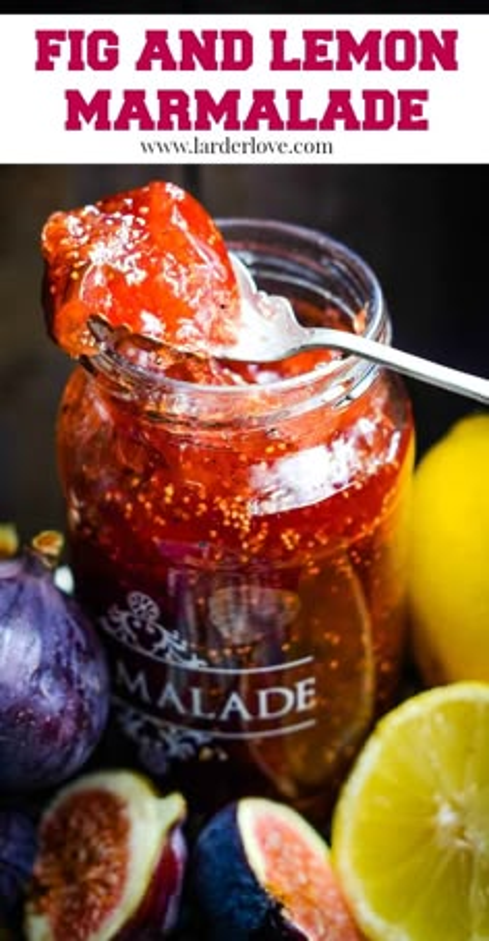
<question>To pick up the glass jar at (249,544), how wide is it across in centimeters? Return JSON.</question>
<answer>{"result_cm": 7.5}</answer>
<question>Measure longest side of the glass jar at (249,544). (in centimeters) Return JSON.</question>
<answer>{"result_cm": 13.1}</answer>
<question>will need to grip the jar rim, how wide is it
(in centimeters) Return JSON.</question>
<answer>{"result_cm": 6.6}</answer>
<question>The dollop of jam less wide than 3 cm? Return JSON.</question>
<answer>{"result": false}</answer>
<question>To pick up the jar label, how wide is it across in centimeters? Return JSON.</question>
<answer>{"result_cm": 4.6}</answer>
